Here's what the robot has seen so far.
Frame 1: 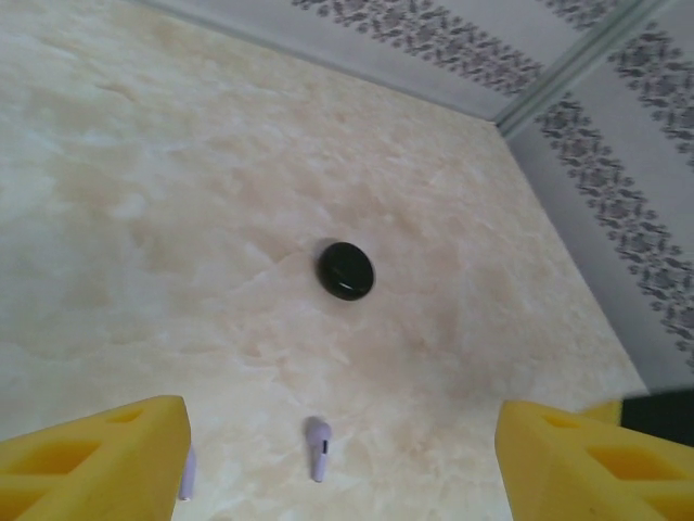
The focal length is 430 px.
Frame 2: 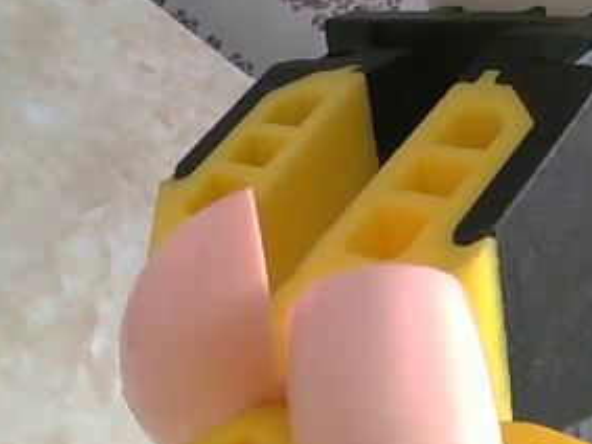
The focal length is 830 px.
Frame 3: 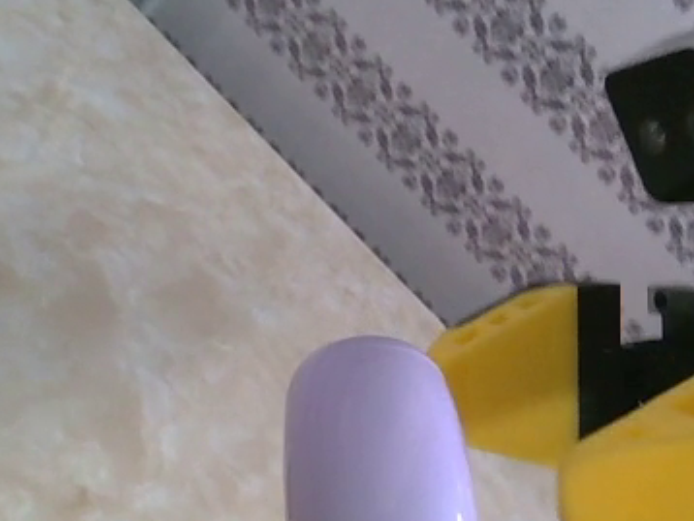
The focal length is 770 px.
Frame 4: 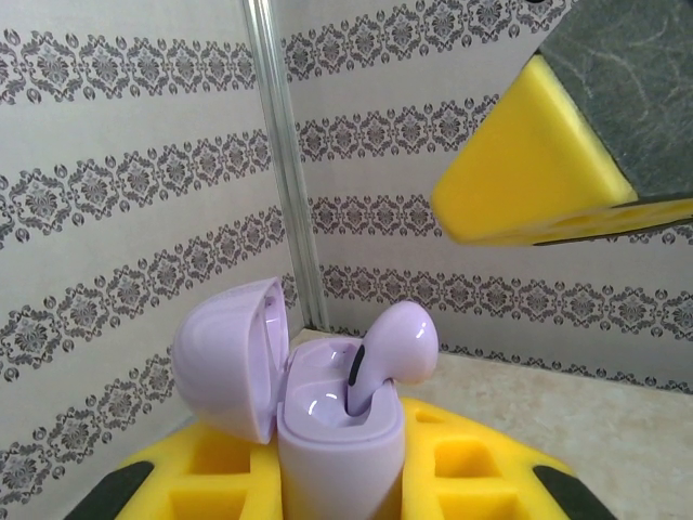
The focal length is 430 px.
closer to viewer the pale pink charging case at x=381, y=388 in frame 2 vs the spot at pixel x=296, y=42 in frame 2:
pale pink charging case at x=381, y=388 in frame 2
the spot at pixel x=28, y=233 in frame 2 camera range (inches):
17.0
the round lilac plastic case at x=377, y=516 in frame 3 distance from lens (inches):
2.8
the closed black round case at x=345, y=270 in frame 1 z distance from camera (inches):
13.0
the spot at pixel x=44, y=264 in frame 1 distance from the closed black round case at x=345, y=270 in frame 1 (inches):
7.6
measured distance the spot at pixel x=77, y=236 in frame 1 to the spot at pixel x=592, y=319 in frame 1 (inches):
23.4
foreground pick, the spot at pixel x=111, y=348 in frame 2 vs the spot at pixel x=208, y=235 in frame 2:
spot at pixel x=208, y=235 in frame 2
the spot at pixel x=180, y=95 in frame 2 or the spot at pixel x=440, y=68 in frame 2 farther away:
spot at pixel x=180, y=95 in frame 2
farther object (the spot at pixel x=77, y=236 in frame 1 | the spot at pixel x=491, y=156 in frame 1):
spot at pixel x=491, y=156 in frame 1
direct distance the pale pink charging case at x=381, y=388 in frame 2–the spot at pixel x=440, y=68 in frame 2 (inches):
4.0
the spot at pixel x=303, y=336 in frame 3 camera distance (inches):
20.7
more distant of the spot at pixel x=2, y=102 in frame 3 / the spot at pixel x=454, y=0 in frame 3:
spot at pixel x=454, y=0 in frame 3
